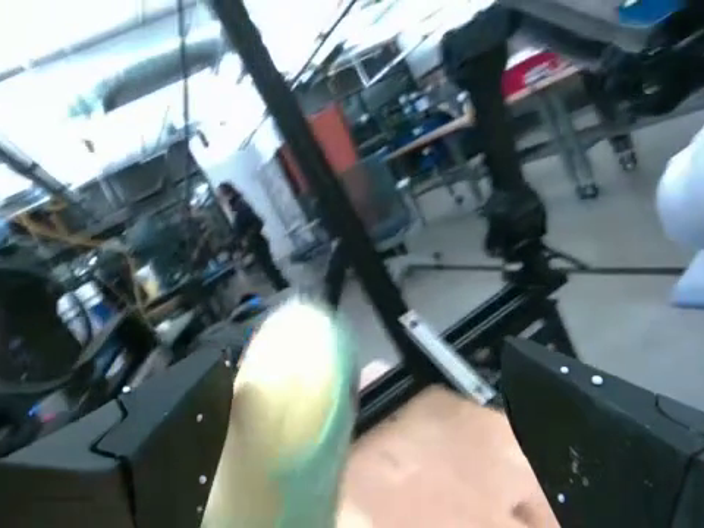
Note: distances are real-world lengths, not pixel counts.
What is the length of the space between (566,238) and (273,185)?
2.416 metres

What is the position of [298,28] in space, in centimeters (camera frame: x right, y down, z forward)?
(-44.2, -191.8, 385.5)

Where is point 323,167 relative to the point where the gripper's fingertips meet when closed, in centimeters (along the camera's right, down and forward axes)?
(-3.8, -13.7, 47.1)

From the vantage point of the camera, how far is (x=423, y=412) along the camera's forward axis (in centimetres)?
61.8

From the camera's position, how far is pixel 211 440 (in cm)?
8.8

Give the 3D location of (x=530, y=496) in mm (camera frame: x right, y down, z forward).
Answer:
(152, 199, 414)

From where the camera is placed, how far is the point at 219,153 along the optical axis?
411.7 cm

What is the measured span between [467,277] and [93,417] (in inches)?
124.71

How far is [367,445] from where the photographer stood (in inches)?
23.87

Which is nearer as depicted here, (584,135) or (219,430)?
(219,430)

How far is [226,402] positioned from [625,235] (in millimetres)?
3102

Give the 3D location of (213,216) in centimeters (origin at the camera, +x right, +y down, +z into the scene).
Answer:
(-117.3, -40.1, 393.9)

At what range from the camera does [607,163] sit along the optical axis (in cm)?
425.9

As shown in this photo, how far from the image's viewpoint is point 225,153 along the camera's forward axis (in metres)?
4.125

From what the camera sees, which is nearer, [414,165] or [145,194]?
[145,194]

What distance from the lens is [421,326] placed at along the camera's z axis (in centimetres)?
63.6

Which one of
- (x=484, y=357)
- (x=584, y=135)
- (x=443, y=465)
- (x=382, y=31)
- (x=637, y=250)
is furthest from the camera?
(x=382, y=31)

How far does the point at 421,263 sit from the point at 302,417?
3.788m

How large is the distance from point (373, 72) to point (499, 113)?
155.82 inches

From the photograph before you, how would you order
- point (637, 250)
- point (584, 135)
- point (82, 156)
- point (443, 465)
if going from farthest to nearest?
point (82, 156) > point (584, 135) > point (637, 250) > point (443, 465)

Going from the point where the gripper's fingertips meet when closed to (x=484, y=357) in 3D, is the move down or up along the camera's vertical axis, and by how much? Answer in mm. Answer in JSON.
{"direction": "down", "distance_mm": 117}

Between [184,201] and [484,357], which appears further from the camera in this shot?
[184,201]

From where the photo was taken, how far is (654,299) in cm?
208.8

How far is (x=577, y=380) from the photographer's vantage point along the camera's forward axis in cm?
8.3

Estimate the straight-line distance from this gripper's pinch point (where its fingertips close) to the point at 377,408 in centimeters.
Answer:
56.9

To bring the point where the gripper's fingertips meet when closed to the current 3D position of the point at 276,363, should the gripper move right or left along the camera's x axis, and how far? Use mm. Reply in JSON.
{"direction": "left", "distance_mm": 20}

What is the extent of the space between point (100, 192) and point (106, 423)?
14.089ft
